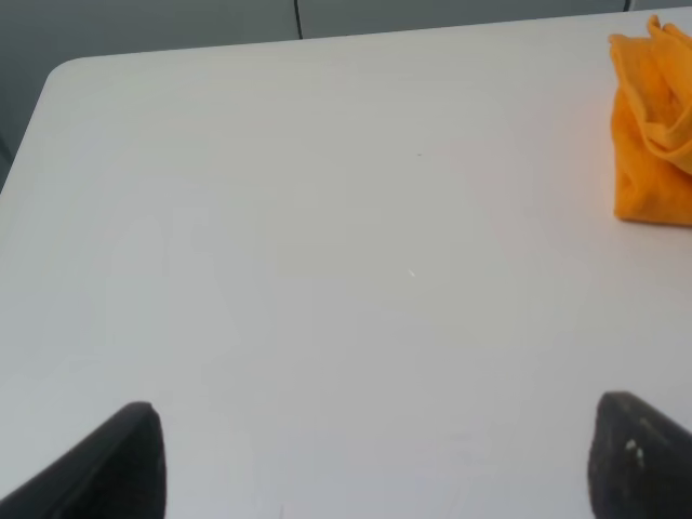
Q1. Find the depth of point (343,342).
A1. 17.2 inches.

Q2. distance camera point (665,371)
A2. 16.3 inches.

Q3. What's the spatial distance between point (343,342) and point (428,165)?
A3. 7.1 inches.

Q4. How far away does point (254,371) sit from the point where this was shot?
A4. 16.8 inches.

Q5. Less than 50 inches between the lens and point (92,163)? (yes/no)
A5. Yes.

Q6. Less than 10 inches from the camera: is that where point (603,270) is? (yes/no)
A6. No.

